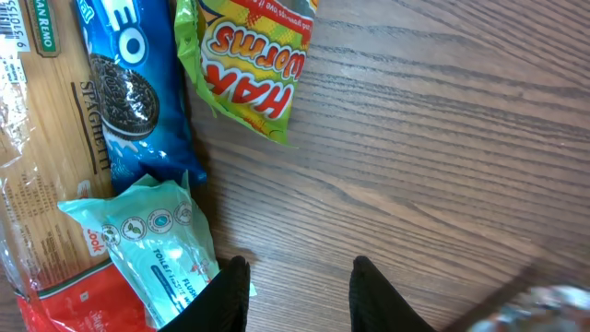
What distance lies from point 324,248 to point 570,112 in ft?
0.69

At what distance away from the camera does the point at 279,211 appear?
0.752ft

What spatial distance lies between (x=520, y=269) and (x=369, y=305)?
27.1 centimetres

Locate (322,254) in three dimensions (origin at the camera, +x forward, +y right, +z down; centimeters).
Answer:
(24.4, 2.1, 7.1)

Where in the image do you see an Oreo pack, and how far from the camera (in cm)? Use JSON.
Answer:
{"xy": [130, 92], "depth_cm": 16.0}

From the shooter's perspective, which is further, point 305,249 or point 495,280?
point 495,280

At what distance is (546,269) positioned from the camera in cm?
26.6

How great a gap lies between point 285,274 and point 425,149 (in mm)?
149

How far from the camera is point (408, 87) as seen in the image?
205 mm

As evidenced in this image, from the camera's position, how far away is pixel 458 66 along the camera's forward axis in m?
0.20

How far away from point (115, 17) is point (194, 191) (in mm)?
118

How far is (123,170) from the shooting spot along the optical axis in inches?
7.07

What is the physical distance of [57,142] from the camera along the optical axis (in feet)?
0.55

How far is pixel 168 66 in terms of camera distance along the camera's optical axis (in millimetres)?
169

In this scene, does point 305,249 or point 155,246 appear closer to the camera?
point 155,246

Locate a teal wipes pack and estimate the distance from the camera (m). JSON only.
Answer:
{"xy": [152, 241], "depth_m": 0.175}

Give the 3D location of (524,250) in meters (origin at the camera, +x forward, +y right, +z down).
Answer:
(0.257, 0.197, 0.073)

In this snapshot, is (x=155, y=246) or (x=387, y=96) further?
(x=387, y=96)

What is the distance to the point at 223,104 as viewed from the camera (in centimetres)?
16.8
